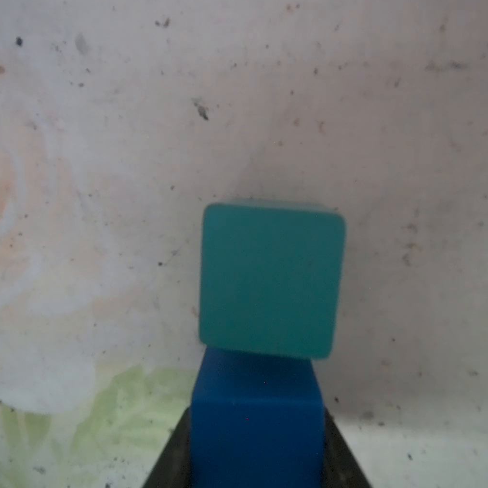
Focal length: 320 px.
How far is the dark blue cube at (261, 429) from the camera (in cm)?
7.2
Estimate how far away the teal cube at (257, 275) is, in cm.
6.7
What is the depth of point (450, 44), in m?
0.09
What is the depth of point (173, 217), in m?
0.10
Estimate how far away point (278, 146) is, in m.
0.09
